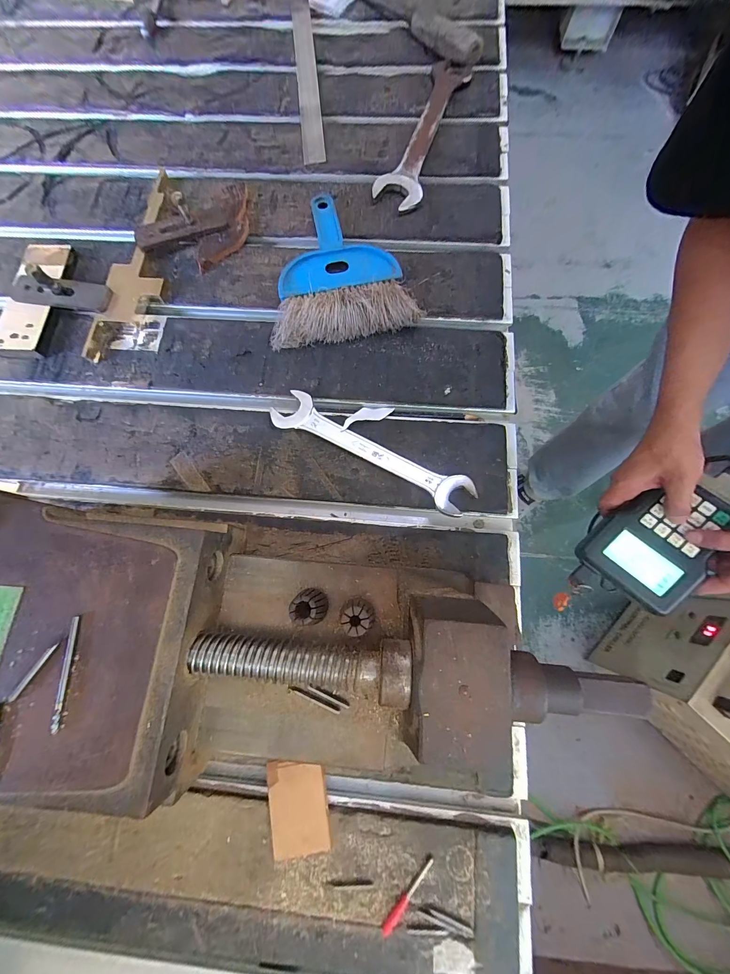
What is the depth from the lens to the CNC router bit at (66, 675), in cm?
15.4
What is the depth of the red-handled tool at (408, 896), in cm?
20.8
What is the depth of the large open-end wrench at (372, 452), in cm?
28.8
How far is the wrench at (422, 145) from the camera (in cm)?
38.6
